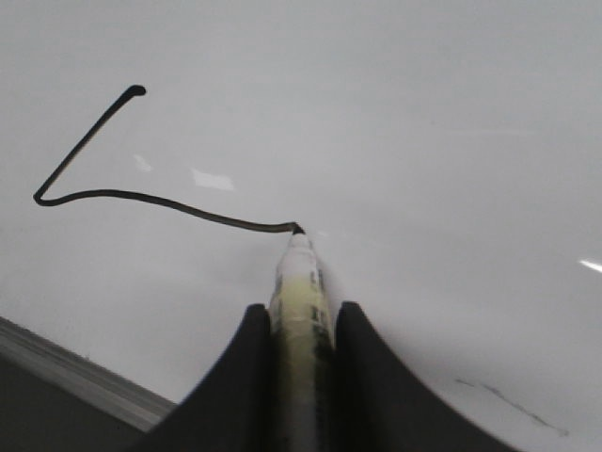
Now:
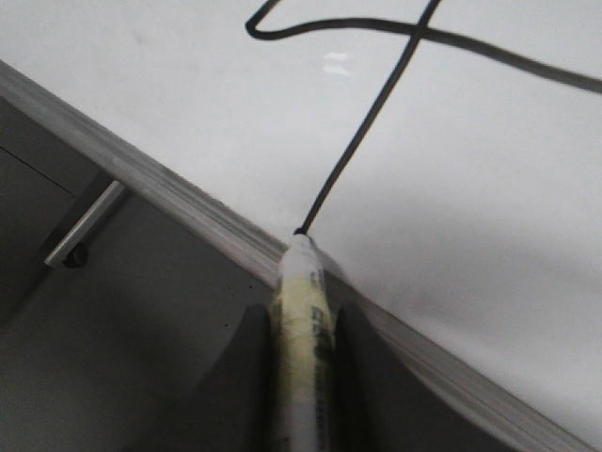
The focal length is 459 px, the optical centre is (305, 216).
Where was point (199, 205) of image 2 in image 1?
[10, 337]
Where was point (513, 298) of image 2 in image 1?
hidden
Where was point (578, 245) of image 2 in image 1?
hidden
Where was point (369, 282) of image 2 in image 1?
[144, 375]
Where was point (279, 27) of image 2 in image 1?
[56, 194]
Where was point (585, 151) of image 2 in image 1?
[245, 258]
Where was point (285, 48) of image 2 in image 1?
[62, 208]
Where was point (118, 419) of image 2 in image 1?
out of view
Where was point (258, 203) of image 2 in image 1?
[56, 327]
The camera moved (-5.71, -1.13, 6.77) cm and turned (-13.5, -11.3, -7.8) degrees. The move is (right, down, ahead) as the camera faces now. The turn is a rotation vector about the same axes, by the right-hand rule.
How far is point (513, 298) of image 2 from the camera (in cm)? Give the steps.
In image 1: hidden, so can't triangulate
Depth by eye ≈ 13.7 cm
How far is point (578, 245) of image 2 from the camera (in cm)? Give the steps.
In image 1: hidden, so can't triangulate
Depth by eye ≈ 12.4 cm
